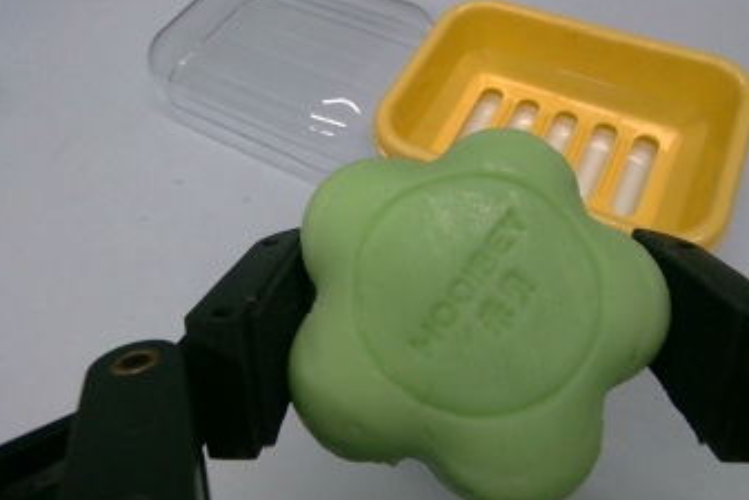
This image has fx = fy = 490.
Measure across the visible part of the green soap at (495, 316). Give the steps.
Real size ≈ 5.6 cm
Edges: (302, 248), (640, 367)
Size in pixels = √((640 - 302)² + (367 - 248)²) = 358 px
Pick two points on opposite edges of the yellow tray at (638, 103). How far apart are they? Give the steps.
Real size ≈ 12.8 cm
Edges: (404, 73), (743, 162)
Size in pixels = √((743 - 404)² + (162 - 73)²) = 350 px
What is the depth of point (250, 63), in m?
0.26
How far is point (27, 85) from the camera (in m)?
0.26
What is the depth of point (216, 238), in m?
0.21
